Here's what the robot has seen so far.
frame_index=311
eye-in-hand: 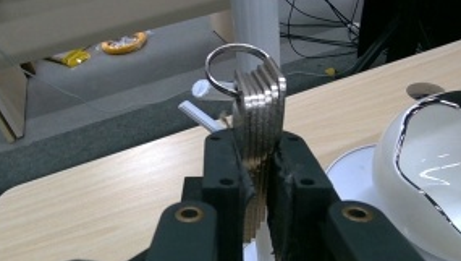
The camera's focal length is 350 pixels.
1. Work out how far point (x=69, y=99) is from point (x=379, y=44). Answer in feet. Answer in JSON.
{"answer_ft": 5.0}
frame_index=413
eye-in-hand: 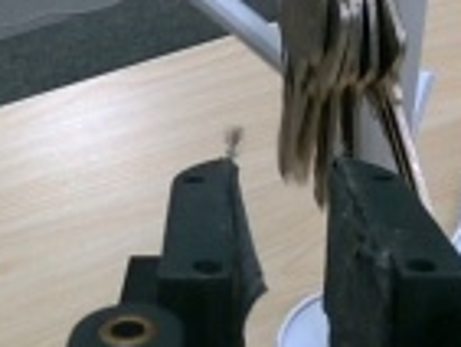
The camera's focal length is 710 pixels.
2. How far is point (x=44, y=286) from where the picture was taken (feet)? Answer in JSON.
{"answer_ft": 1.0}
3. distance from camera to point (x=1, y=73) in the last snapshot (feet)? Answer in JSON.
{"answer_ft": 5.0}
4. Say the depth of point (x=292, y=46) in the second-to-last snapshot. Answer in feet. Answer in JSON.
{"answer_ft": 6.7}
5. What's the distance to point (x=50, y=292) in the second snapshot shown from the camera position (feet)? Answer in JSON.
{"answer_ft": 1.0}
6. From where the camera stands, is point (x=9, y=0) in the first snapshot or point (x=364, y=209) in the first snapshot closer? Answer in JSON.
{"answer": "point (x=364, y=209) in the first snapshot"}
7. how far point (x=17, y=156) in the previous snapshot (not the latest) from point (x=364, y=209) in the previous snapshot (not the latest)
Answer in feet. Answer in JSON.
{"answer_ft": 5.6}
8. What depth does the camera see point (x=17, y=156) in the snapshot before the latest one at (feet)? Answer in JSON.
{"answer_ft": 4.9}
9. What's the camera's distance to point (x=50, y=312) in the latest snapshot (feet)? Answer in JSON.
{"answer_ft": 1.0}
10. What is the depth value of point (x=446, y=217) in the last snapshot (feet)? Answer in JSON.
{"answer_ft": 1.0}
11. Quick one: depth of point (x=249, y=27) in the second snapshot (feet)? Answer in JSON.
{"answer_ft": 0.6}
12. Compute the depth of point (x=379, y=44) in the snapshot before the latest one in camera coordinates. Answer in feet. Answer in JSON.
{"answer_ft": 4.7}
